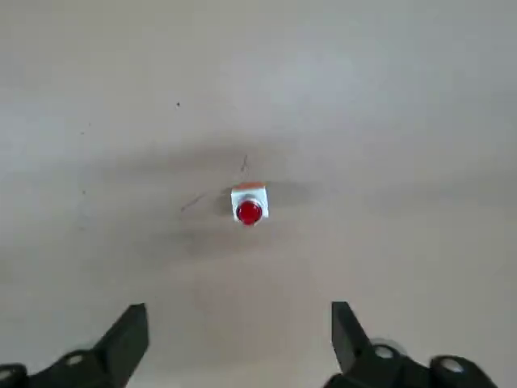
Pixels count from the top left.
<question>How far above or below the gripper's pointing line is the red cap in the wrist camera image, in inches? Answer in a sentence.</question>
<answer>To line the gripper up with the red cap in its own frame, it must move 0.9 inches up.</answer>
<question>What's the approach distance from the fingertips to the red cap, in inches? Answer in a sentence.</question>
<answer>Looking down the gripper's axis, the fingertips are behind the red cap by 5.9 inches.</answer>
